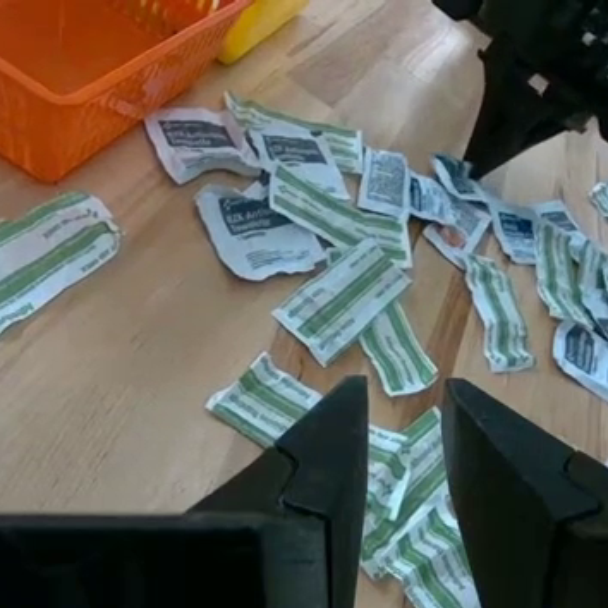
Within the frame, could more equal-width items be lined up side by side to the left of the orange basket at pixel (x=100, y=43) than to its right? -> no
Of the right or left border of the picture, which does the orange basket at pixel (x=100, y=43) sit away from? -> right
